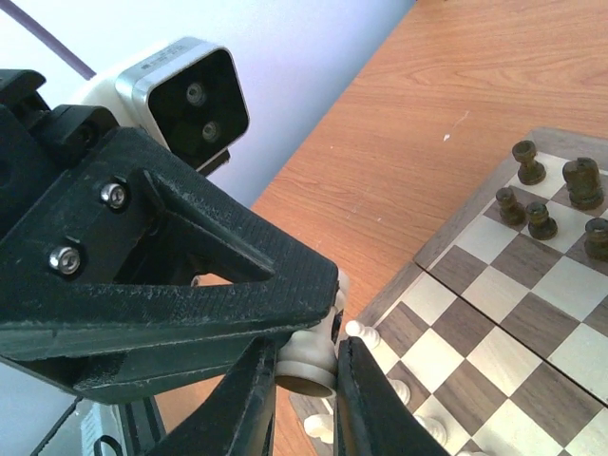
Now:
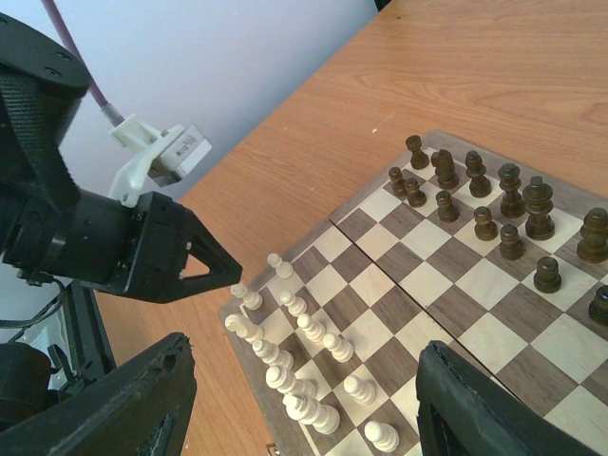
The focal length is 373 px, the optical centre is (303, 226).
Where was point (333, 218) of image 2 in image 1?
[422, 262]
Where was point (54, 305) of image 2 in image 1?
hidden
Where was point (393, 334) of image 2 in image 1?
[562, 447]
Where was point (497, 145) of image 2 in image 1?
out of view
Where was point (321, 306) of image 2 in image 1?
[431, 392]
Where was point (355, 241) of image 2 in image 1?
[461, 294]
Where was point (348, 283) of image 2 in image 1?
[464, 357]
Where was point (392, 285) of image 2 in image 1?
[538, 362]
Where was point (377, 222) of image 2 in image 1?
[488, 265]
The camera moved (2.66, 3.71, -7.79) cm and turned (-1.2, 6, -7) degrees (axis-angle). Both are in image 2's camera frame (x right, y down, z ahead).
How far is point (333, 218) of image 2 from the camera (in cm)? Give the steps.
Same point in image 1: (422, 262)
Lens distortion: small
With the camera's turn undone = (422, 262) rotated by (1.2, -6, 7) degrees = (376, 265)
Shift in y = 265 − 218 = 47 px
Pixels from centre = 265 − 226 = 39 px
Depth = (focal length × move down − pixels from centre × move ahead) / shift = (373 × 3.71 − 39 × (-7.79)) / 47 = (1383.83 − (-303.81)) / 47 = 1687.64 / 47 = 35.9 cm
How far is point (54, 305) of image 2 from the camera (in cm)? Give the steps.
Same point in image 1: hidden, so can't triangulate
Depth ≈ 58.6 cm
